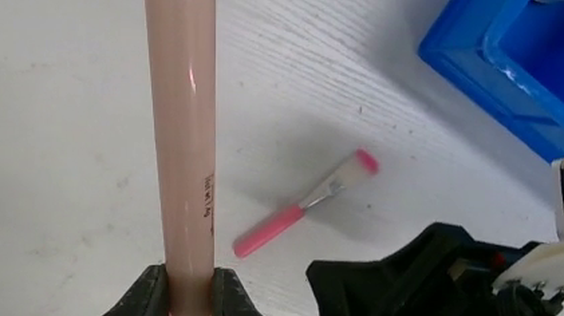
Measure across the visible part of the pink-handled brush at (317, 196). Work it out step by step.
Physical size ~ 12.3 cm
Edge pixels: (238, 256), (373, 156)
Apparent size = sqrt((373 - 238)**2 + (256 - 156)**2) = 168 px
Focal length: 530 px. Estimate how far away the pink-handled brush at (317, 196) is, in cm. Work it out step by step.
Depth = focal length * physical size / apparent size = 530 * 12.3 / 168 = 38.8 cm
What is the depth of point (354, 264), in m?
0.30
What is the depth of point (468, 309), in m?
0.23
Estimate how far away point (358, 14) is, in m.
0.36
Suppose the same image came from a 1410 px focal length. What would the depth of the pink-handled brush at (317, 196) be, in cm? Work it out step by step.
Depth = focal length * physical size / apparent size = 1410 * 12.3 / 168 = 103.2 cm
